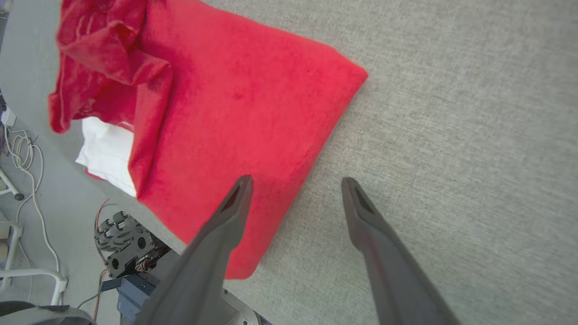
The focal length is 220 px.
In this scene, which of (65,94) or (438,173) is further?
(65,94)

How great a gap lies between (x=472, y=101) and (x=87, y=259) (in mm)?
1261

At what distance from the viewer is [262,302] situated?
6.64 inches

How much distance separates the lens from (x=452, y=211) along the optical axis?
11.2 centimetres

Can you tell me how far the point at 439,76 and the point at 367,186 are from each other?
0.07 meters

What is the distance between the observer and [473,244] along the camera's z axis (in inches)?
4.31

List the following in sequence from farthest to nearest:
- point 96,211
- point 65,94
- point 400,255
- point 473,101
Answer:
point 96,211, point 65,94, point 473,101, point 400,255

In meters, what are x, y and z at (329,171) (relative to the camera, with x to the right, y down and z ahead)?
(0.026, 0.006, 0.136)

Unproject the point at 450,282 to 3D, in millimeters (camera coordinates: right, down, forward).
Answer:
(87, 64, 114)

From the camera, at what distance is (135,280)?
49.4 centimetres

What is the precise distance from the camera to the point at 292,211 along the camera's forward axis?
0.15 metres

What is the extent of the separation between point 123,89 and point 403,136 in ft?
0.62

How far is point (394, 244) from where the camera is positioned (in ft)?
0.23

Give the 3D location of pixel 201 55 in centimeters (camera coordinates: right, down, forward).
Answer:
(-5.7, -7.1, 14.6)

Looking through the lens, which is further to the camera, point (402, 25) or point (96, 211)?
point (96, 211)

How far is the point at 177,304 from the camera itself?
0.176ft

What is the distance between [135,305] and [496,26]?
67.1cm

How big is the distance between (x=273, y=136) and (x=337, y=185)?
49 mm

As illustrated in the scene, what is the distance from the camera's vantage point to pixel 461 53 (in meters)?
0.11

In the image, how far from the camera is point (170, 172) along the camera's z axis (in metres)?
0.17

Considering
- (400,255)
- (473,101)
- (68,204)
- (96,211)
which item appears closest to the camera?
(400,255)

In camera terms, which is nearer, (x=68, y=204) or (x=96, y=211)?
(x=96, y=211)

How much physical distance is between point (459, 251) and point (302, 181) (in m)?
0.09
